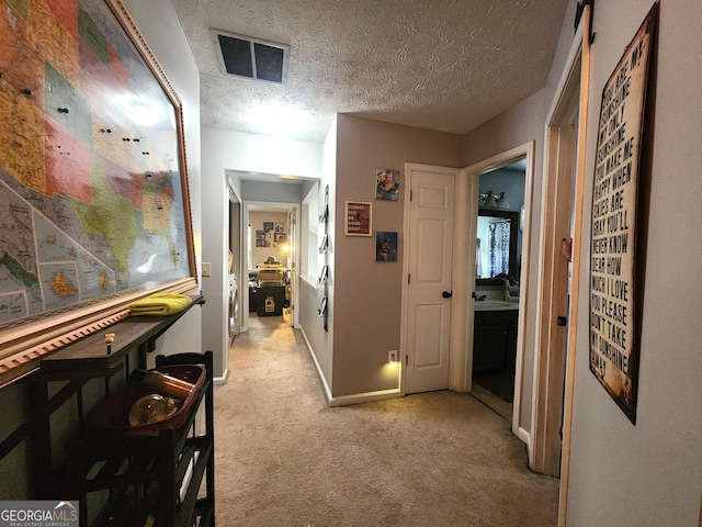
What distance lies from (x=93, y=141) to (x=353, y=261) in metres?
1.76

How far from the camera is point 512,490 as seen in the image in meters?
1.48

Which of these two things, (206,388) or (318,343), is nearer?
(206,388)

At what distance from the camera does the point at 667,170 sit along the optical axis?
47 cm

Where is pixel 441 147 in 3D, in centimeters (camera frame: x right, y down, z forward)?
(85, -108, 245)

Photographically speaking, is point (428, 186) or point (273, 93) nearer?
point (273, 93)

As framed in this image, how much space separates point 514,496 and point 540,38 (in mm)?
2471

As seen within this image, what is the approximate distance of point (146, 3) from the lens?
3.22ft

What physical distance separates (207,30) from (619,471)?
7.53 ft

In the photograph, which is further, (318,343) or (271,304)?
(271,304)

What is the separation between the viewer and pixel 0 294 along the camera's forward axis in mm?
413

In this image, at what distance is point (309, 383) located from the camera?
2.63m

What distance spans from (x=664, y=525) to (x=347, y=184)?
2.15m

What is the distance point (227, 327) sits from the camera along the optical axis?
2.79 metres

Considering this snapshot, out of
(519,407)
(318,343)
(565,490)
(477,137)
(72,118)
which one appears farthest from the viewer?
(318,343)

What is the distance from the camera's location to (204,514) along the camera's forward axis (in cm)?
102

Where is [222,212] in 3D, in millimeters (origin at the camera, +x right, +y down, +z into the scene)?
(-1245, -493, 2529)

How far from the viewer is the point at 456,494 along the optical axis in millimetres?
1445

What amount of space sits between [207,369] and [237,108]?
78.5 inches

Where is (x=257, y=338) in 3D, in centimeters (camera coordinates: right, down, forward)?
(-139, 111, 388)

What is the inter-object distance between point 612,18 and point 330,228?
1.89m

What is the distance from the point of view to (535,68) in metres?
1.58

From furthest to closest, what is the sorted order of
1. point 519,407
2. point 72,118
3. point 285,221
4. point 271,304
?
1. point 285,221
2. point 271,304
3. point 519,407
4. point 72,118
